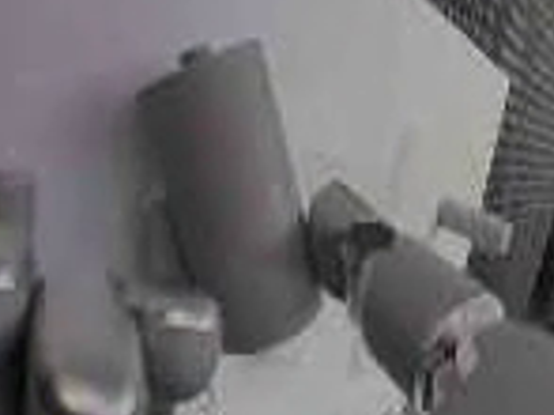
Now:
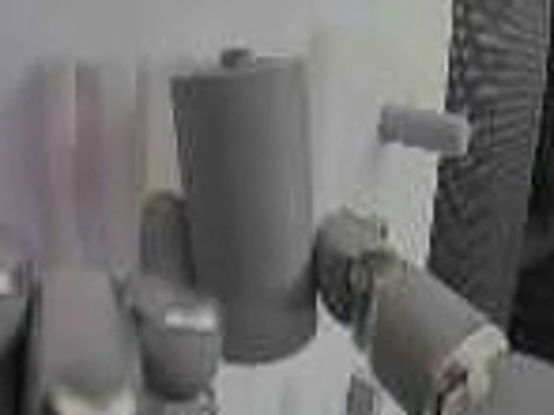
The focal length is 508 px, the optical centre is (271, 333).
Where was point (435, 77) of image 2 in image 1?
[478, 172]
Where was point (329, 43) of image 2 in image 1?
[408, 141]
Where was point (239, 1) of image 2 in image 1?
[354, 102]
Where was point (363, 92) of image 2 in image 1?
[425, 183]
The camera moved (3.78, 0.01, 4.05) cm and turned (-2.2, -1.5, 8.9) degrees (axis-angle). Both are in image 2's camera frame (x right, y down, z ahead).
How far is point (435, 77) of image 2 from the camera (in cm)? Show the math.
Same point in image 1: (478, 172)
Lens distortion: too large to triangulate
Estimated depth ≈ 29.2 cm
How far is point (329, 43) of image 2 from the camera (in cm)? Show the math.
Same point in image 1: (408, 141)
Lens distortion: too large to triangulate
Estimated depth ≈ 20.1 cm
